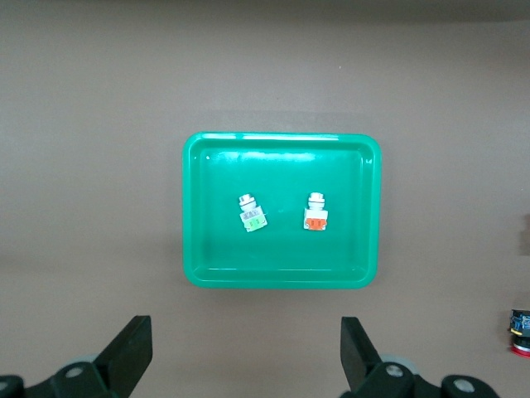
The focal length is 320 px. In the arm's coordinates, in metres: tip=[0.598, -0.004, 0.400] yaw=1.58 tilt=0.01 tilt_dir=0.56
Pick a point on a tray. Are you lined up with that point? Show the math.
Tray: pixel (208, 257)
Where the gripper would land: (260, 217)
Offset right in the picture ≈ -0.094 m
Offset up in the picture ≈ -0.073 m
Picture right, in the arm's axes = (cos(yaw), sin(yaw)) = (cos(1.58), sin(1.58)) = (-0.009, 1.000)
Picture up, in the arm's axes = (-sin(yaw), cos(yaw)) = (-1.000, -0.009)
Move = offset right * picture right + offset up * picture up = -0.094 * (-0.009, 1.000) + (-0.073) * (-1.000, -0.009) = (0.074, -0.093) m
Goal = tip + move = (0.598, -0.004) + (0.074, -0.093) = (0.672, -0.097) m
Length of the move = sqrt(0.074^2 + (-0.093)^2) = 0.119 m
Lined up (within 0.02 m)? 0.119 >= 0.02, so no
